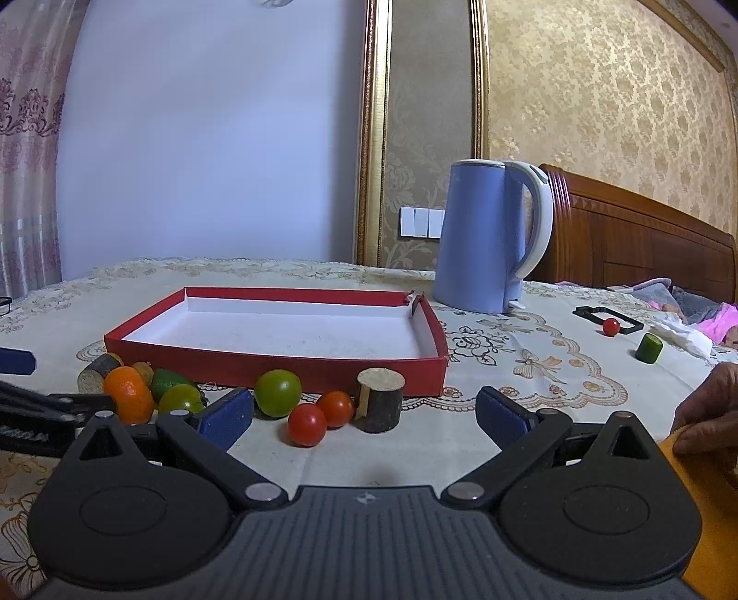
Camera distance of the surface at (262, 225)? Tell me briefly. About 1.087 m.
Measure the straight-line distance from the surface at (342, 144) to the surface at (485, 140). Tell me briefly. Somewhere around 0.470 m.
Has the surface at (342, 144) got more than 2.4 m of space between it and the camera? No.
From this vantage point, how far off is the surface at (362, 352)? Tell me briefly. The surface at (362, 352) sits about 0.353 m away.
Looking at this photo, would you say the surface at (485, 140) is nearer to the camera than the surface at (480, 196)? No.
